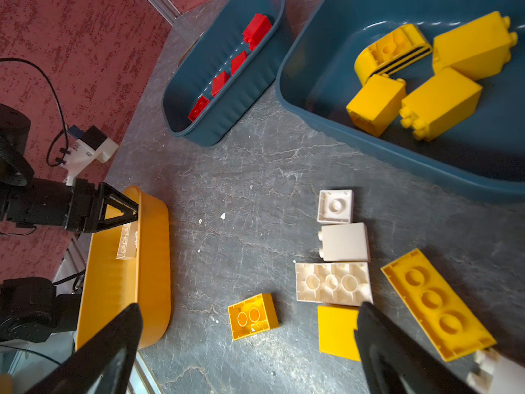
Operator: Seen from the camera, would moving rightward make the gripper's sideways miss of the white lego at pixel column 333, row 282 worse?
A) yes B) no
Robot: B)
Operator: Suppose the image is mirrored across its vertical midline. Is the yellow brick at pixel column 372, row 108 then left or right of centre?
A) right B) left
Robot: B)
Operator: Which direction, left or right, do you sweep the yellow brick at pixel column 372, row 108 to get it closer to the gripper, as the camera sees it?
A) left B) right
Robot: A)
